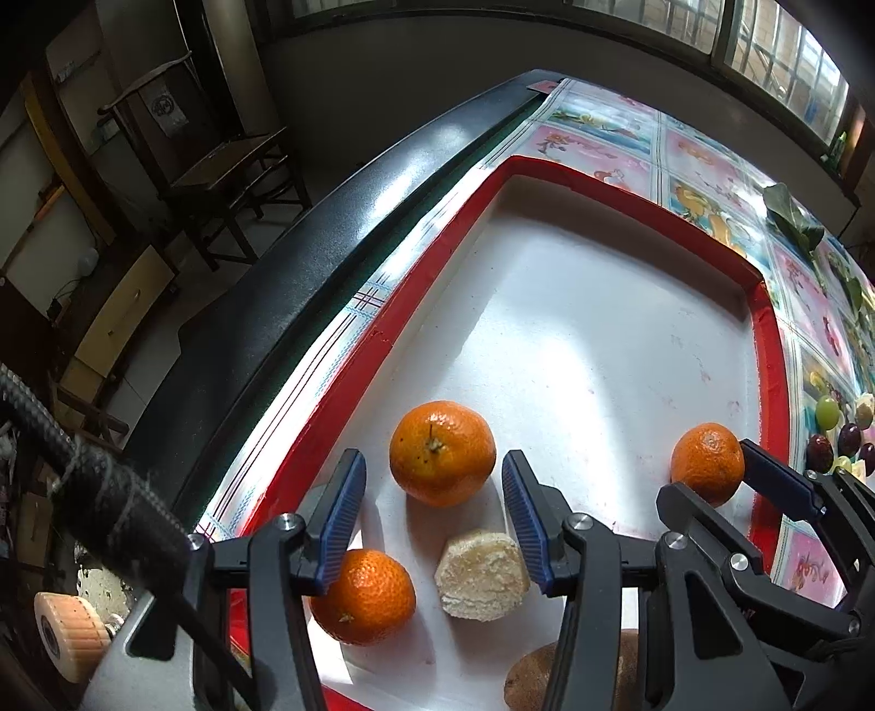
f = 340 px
Does a 80 mm opening suffice to grasp the orange located at (442, 448) across its width?
1) Yes 2) No
1)
